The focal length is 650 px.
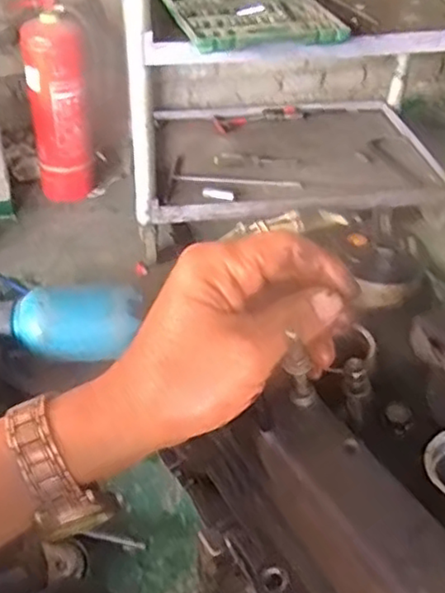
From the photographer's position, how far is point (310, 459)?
29.9cm

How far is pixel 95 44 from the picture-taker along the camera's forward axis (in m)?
1.41

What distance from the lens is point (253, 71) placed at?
1657 mm

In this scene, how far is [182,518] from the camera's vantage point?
3.022ft

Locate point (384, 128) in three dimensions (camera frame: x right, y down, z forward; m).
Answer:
(0.376, -0.393, 1.517)

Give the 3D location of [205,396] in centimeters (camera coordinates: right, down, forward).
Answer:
(-0.7, 4.2, 27.8)

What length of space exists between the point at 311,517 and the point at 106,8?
1.36 m

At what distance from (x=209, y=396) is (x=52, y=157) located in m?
1.25

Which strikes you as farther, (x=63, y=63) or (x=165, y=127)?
(x=165, y=127)

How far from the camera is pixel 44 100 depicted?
134.0 centimetres

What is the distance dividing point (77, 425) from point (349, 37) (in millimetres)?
998

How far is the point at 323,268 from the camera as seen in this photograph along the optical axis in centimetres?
30.0

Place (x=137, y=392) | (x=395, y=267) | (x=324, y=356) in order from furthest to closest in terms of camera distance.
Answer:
(x=395, y=267), (x=324, y=356), (x=137, y=392)

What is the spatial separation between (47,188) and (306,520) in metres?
1.31

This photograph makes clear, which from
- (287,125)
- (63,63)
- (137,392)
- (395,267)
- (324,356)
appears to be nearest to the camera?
(137,392)

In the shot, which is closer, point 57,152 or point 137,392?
point 137,392

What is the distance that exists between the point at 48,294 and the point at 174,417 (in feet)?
2.93

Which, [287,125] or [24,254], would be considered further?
[287,125]

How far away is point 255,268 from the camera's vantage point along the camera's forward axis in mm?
291

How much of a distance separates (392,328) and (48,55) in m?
1.10

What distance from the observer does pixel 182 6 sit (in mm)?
1132

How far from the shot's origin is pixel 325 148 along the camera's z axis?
1.45 metres

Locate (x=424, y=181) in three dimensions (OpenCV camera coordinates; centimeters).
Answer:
(42.6, -24.5, 138.5)
